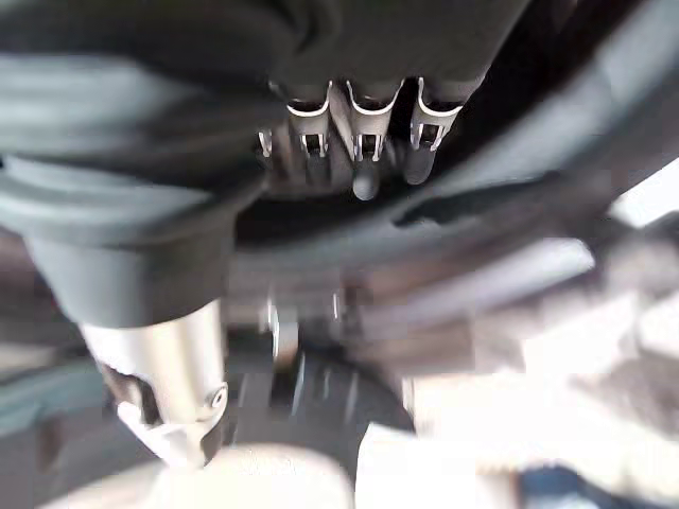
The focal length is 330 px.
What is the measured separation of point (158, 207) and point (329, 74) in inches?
1.82

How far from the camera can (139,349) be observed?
0.252 ft

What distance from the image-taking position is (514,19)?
65 mm

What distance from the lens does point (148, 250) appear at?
6.4 cm

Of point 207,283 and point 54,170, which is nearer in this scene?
point 54,170

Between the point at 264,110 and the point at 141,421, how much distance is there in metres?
0.083

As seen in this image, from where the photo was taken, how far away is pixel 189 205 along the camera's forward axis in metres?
0.061

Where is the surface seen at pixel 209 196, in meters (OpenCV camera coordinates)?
(-0.021, -0.014, 0.063)

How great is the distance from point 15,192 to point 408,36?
7.4 cm

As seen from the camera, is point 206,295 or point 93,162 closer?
point 93,162

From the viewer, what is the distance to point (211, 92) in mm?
52

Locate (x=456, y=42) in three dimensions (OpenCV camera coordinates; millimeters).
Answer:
(27, -46, 68)

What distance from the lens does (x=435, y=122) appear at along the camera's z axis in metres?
0.114

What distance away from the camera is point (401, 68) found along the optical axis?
0.243 ft

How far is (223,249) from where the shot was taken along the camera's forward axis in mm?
77

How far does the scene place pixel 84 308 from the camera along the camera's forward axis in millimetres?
69

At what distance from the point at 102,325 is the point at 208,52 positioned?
0.190 feet

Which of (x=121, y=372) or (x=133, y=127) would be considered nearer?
(x=133, y=127)

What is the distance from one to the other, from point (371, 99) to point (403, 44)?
4.4cm

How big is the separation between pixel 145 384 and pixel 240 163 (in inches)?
2.32

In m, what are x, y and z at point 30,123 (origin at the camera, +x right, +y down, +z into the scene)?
(-0.041, -0.021, 0.047)
